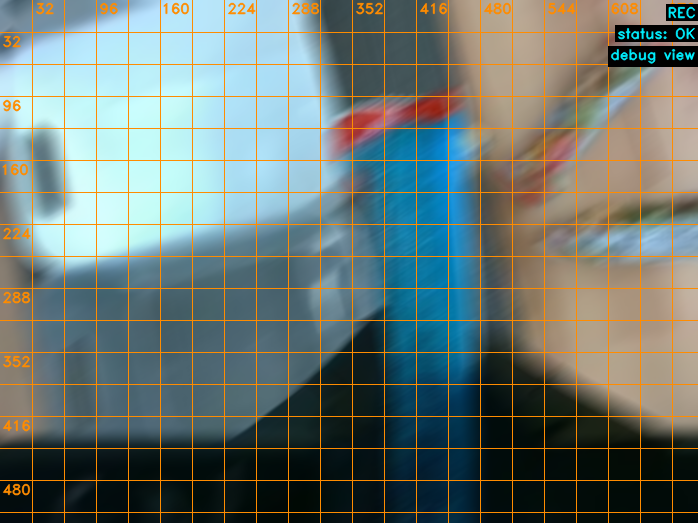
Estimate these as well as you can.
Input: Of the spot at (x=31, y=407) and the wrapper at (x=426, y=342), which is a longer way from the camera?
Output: The spot at (x=31, y=407), I'd say.
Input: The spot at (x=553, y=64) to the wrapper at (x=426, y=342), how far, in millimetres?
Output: It's about 302 mm.
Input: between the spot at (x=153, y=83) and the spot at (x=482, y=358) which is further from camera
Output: The spot at (x=153, y=83), it's more distant.
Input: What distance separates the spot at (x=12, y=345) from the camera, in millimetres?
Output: It's roughly 385 mm from the lens.
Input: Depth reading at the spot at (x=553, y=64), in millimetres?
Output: Roughly 315 mm.
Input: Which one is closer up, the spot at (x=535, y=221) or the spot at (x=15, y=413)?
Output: The spot at (x=535, y=221) sits closer.
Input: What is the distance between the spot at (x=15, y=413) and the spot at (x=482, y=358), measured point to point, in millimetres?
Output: Just about 421 mm.
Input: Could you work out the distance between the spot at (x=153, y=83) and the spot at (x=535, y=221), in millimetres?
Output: 292 mm or so.
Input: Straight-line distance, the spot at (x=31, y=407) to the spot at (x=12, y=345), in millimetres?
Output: The distance is about 51 mm.
